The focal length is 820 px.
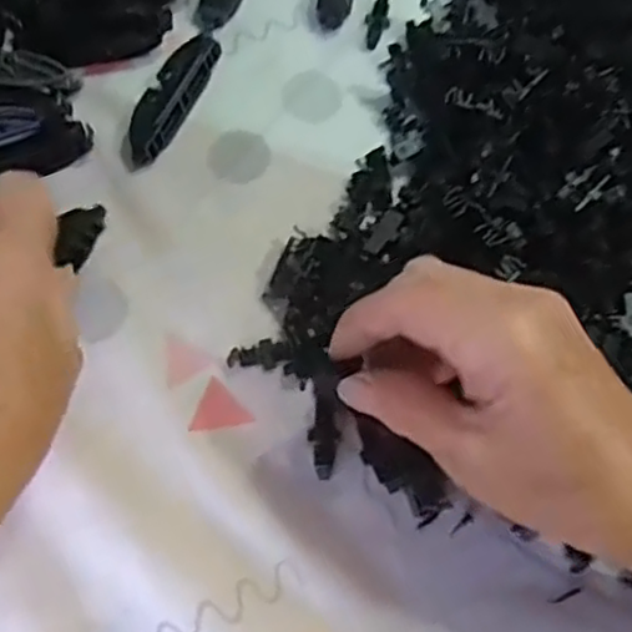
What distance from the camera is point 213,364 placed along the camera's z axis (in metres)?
0.378

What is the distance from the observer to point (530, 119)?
1.304ft

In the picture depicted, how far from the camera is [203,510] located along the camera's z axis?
0.351m

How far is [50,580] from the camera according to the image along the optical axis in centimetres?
34.0

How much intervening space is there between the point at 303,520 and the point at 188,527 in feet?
0.157

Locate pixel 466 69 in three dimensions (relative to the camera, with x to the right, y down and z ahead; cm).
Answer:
(7.5, -12.3, 40.6)

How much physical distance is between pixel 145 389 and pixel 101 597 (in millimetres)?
87

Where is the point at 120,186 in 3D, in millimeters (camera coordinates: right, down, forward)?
(-97, -64, 406)

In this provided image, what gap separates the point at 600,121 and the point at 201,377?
0.731 ft

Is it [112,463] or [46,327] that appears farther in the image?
[112,463]

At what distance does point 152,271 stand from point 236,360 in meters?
0.060

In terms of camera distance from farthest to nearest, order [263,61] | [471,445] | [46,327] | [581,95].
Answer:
[263,61], [581,95], [46,327], [471,445]

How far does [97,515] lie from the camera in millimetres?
345

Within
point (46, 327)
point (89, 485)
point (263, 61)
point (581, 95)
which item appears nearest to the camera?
point (46, 327)

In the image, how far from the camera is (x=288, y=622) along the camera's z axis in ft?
1.098

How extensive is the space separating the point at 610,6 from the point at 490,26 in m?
0.058

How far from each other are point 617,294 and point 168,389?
207 mm

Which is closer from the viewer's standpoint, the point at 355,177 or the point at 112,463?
the point at 112,463

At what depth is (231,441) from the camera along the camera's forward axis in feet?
1.198

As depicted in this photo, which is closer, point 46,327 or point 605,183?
point 46,327

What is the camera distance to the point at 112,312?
380 mm

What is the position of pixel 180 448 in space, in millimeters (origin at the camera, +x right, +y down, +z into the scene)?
(-59, 57, 360)

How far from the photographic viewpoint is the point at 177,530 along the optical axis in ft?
1.136
